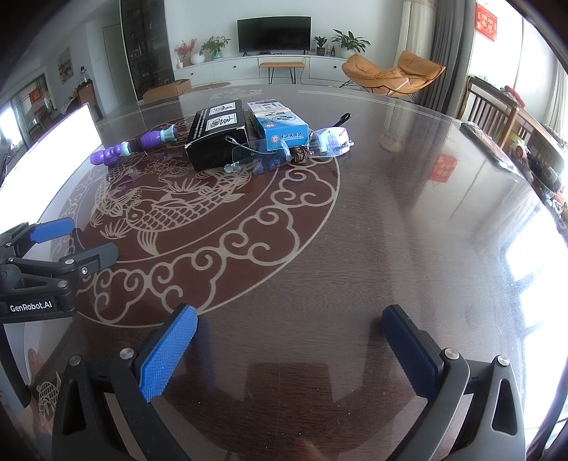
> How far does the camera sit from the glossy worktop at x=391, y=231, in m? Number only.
0.155
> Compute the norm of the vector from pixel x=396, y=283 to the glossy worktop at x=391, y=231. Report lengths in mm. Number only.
45
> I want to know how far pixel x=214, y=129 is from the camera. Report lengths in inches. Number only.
7.0
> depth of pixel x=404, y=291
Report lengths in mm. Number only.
125
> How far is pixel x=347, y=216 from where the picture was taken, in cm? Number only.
16.2
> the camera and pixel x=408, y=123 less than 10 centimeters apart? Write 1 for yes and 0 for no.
0
